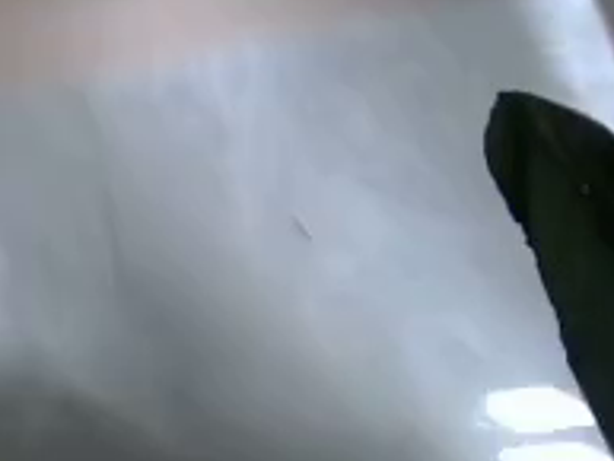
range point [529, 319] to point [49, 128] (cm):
29.7
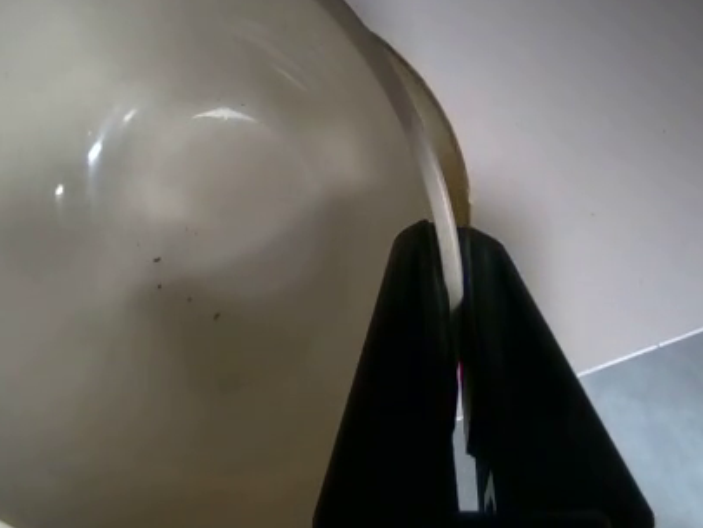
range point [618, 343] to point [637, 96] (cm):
7.3
